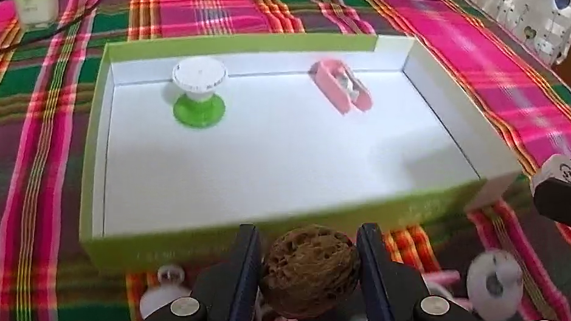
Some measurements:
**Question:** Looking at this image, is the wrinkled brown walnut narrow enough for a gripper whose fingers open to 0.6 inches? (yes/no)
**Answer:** No.

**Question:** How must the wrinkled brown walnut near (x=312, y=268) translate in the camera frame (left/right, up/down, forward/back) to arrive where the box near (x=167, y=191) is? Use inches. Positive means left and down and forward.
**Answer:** (3.0, -0.3, 3.5)

